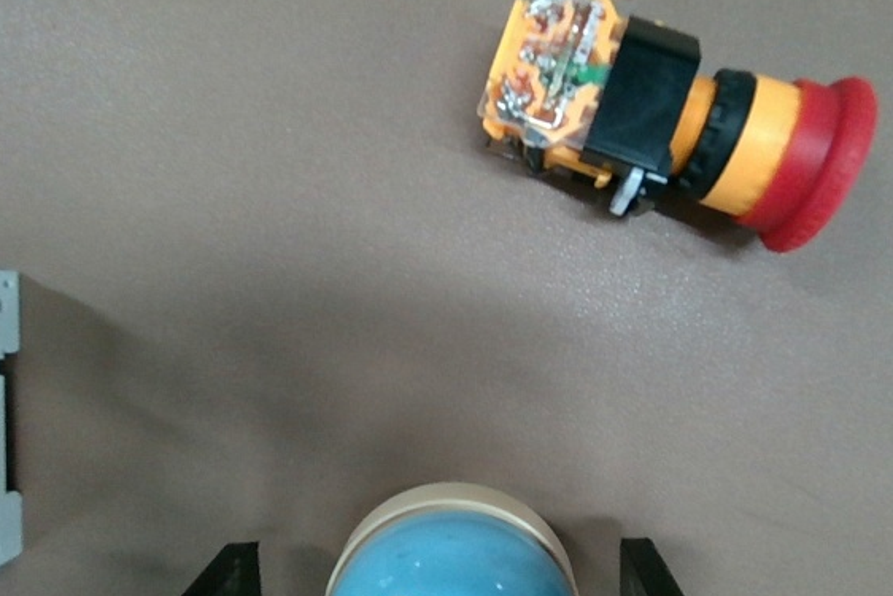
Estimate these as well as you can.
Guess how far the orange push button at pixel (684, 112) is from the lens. Approximately 0.13 m.
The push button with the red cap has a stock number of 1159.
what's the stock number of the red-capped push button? Its stock number is 1159.
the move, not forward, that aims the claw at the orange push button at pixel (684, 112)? Move 0.05 m to the right and 0.11 m up.
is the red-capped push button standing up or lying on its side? Lying on its side
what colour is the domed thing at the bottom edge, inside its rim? Light blue
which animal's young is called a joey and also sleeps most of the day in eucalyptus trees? That's the koala.
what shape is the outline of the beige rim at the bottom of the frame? Round, partly cut off
